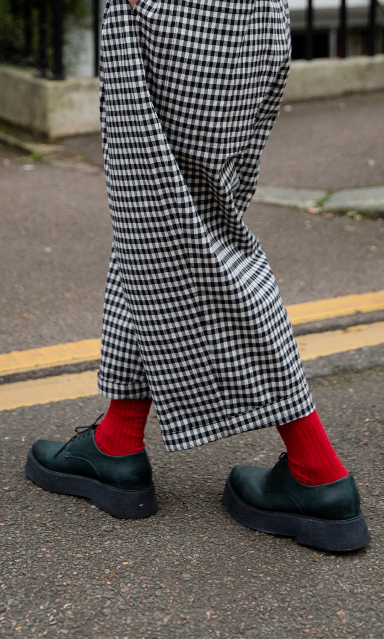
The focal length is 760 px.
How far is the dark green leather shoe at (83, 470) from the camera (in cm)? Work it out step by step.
Edge pixels: (28, 453), (157, 503)
Real size across the line of sight: about 36.3 cm
Size in pixels = sqrt((157 - 28)^2 + (503 - 453)^2) = 138 px
Distance from the camera = focal length * real size / size in pixels = 760 * 36.3 / 138 = 199.9 cm
